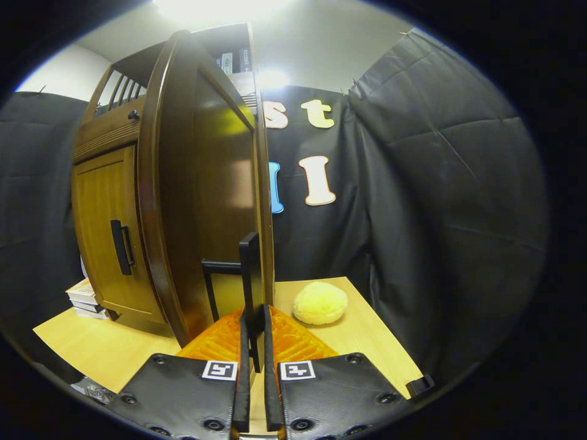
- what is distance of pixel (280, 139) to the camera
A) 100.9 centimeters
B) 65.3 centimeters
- A
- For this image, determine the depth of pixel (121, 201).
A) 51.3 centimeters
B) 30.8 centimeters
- B
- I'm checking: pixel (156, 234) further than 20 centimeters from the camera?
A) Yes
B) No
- B
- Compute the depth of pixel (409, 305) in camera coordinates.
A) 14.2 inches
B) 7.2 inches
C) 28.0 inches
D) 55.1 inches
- C
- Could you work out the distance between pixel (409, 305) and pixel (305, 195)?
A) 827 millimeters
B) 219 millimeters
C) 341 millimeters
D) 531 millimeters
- A
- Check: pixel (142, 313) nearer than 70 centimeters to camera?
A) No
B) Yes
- B
